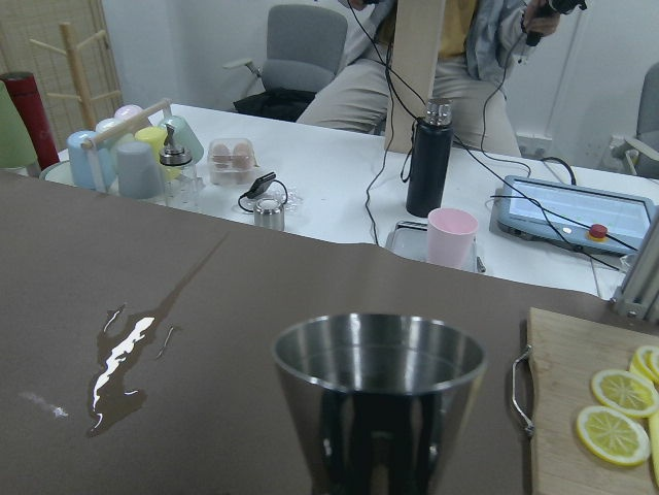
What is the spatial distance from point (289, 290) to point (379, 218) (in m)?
0.402

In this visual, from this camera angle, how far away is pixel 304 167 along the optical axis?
1.133 meters

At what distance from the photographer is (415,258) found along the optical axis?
0.786 metres

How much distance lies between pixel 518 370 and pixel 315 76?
2.080m

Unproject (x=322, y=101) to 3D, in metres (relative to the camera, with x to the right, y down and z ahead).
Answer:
(-0.023, -0.461, 1.488)

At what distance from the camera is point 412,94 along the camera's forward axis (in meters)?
1.144

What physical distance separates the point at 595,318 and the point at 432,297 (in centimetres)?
19.5

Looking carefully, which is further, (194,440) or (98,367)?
(98,367)

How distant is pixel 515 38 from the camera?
134.2 centimetres

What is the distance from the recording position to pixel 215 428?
442 millimetres

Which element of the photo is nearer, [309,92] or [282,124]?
[282,124]

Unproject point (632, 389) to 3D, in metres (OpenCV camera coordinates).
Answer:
(0.295, 0.136, 0.465)

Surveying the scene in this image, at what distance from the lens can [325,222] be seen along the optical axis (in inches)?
36.99

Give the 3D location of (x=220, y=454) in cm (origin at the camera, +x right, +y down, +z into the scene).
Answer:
(-9.6, 17.9, 42.1)

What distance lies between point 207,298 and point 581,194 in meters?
0.825

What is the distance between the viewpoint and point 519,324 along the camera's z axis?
57.3 centimetres

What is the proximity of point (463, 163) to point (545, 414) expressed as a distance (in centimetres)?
83.9

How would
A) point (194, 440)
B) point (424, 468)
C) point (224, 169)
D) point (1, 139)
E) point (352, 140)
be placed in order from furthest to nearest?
point (352, 140), point (224, 169), point (1, 139), point (194, 440), point (424, 468)

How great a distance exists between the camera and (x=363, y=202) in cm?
101.1

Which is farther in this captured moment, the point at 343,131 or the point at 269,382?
the point at 343,131

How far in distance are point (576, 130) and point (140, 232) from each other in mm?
2274

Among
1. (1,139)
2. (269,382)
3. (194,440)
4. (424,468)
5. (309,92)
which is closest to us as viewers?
(424,468)

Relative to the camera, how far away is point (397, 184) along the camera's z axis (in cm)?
108.3
